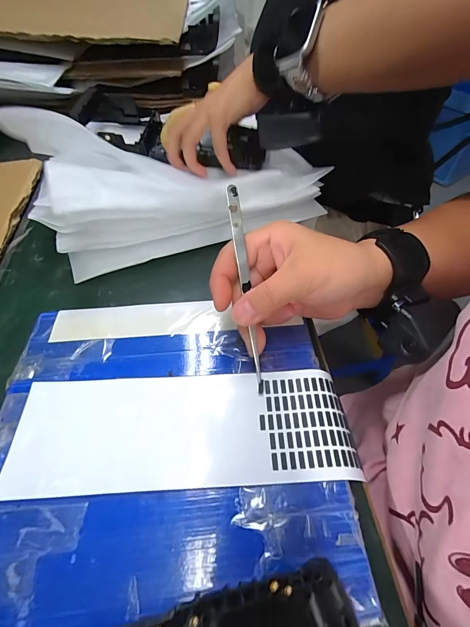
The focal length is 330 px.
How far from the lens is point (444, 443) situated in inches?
6.92

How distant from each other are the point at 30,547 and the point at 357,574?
0.531 ft

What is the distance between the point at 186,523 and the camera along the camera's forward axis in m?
0.188

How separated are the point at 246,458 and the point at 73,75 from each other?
528 millimetres

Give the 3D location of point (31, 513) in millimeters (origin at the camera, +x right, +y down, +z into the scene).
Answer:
(-106, 103, 190)

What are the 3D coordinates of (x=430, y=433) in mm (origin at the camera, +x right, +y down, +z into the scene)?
(108, 65, 189)

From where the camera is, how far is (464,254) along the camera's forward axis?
0.859ft

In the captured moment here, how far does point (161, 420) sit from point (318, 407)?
0.326ft

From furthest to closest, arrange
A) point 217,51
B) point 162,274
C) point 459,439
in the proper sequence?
point 217,51 → point 162,274 → point 459,439

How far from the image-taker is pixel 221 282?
0.220m

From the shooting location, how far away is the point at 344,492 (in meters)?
0.193

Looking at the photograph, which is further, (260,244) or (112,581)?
(260,244)

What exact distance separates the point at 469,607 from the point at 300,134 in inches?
13.25

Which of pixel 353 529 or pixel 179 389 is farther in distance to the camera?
pixel 179 389

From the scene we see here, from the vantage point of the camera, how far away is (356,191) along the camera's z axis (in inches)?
16.36

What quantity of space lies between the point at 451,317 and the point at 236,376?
160 millimetres

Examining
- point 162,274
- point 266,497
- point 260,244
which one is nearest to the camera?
point 266,497

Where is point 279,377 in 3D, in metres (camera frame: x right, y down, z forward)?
(0.031, 0.042, 0.230)

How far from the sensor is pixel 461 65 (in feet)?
0.593

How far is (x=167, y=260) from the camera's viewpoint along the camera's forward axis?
30.8 centimetres

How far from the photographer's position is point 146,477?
0.197 metres
